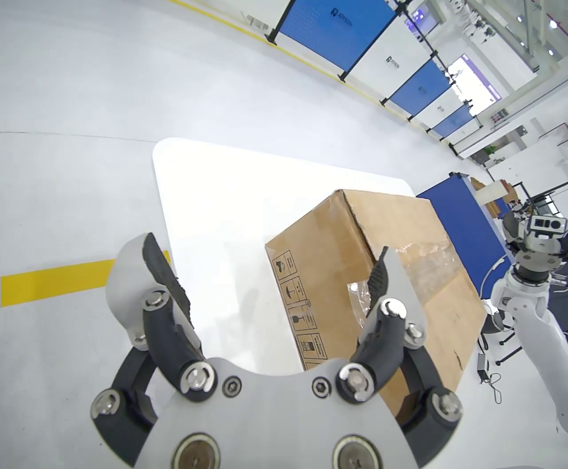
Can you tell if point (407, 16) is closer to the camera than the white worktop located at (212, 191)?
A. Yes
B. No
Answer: B
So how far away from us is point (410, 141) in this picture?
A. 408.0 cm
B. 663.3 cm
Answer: A
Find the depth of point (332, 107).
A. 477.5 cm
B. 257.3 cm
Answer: B
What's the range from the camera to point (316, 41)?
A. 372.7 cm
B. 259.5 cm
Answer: B
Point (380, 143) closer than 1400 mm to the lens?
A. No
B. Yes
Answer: A
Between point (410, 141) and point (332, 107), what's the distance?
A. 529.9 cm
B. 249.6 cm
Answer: B
